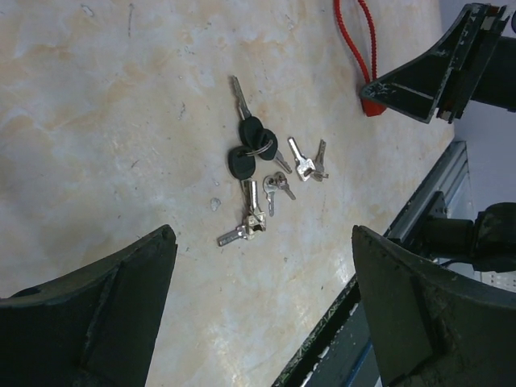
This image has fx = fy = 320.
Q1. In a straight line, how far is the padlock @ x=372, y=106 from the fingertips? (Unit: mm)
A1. About 270 mm from the padlock @ x=372, y=106.

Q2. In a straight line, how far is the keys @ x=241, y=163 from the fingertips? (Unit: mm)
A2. About 90 mm from the keys @ x=241, y=163.

